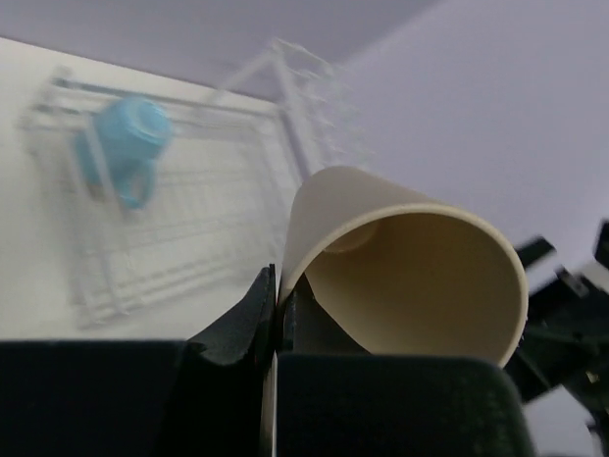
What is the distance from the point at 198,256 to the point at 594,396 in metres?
0.513

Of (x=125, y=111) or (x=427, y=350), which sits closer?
(x=427, y=350)

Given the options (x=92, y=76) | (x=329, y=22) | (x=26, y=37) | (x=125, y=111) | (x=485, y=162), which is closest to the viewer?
(x=125, y=111)

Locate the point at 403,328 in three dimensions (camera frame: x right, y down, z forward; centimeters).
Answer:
(4.6, 4.6, 17.8)

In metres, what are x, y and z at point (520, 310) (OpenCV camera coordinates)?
(0.073, 0.028, 0.128)

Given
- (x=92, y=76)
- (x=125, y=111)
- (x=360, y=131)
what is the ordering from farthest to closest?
(x=360, y=131)
(x=92, y=76)
(x=125, y=111)

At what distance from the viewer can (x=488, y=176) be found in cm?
75.5

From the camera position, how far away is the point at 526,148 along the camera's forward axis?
715mm

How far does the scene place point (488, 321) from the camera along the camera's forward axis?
144 millimetres

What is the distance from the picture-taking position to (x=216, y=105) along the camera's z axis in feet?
2.457

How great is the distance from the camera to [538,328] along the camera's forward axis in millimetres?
286

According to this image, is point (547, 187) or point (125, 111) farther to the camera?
point (547, 187)

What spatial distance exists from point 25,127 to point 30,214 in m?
0.111

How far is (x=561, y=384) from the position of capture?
29.1 cm

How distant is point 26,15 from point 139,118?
21.1cm

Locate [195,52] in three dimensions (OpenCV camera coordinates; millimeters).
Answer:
(-178, -288, 625)

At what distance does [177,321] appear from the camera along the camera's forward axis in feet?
1.783

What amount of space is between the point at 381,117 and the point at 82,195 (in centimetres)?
62.2

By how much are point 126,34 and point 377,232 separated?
50.4cm

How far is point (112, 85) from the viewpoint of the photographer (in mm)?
576

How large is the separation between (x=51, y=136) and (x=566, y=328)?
593 mm

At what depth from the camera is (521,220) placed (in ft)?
2.412

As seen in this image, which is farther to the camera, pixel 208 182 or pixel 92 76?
pixel 208 182
